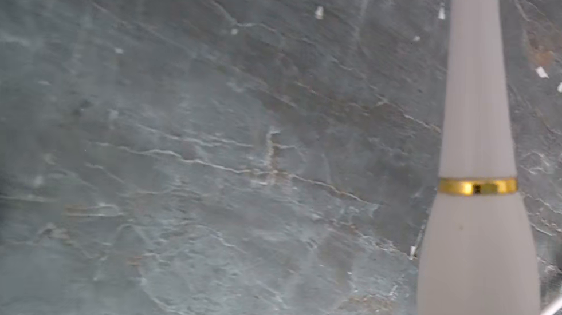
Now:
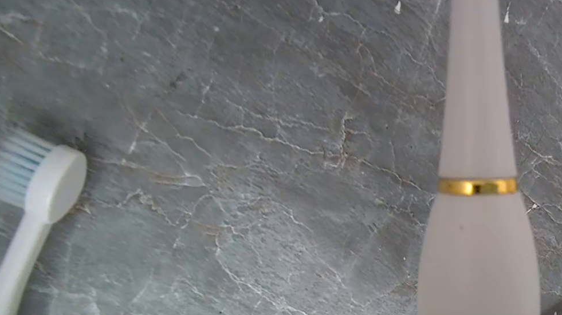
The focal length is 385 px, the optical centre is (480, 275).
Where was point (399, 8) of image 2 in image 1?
[320, 13]
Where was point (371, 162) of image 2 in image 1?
[304, 176]
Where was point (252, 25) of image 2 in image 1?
[158, 44]
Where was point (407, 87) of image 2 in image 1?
[336, 96]
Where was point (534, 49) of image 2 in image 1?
hidden
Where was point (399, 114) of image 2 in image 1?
[330, 124]
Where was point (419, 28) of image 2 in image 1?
[344, 32]
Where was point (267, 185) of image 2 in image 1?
[191, 209]
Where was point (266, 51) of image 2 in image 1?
[176, 69]
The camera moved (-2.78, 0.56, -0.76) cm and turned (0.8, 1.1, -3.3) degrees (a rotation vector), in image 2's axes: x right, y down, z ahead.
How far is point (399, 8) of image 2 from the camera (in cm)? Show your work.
Match in image 1: (320, 13)
Lens distortion: small, but non-square pixels can throw off triangulation
Depth by eye ≈ 16.5 cm
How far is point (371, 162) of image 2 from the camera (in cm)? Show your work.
Match in image 1: (304, 176)
Lens distortion: small, but non-square pixels can throw off triangulation
Depth by eye ≈ 17.2 cm
